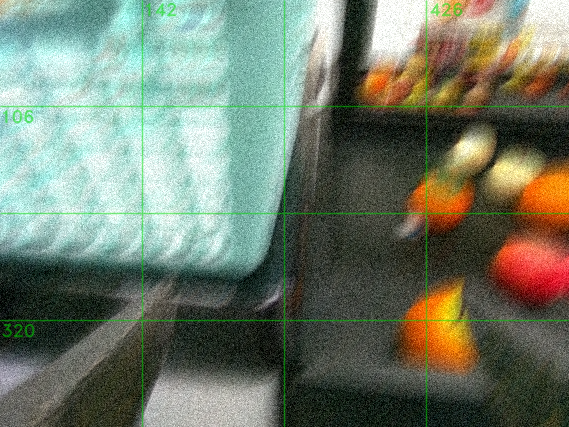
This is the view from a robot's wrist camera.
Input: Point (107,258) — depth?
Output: 8.1 in
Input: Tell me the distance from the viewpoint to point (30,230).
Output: 8.0 in
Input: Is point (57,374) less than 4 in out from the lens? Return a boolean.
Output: True
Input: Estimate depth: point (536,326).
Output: 3.1 in
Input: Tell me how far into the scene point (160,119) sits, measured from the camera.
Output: 6.1 in
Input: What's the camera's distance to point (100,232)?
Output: 7.7 in
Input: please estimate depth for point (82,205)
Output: 7.4 in
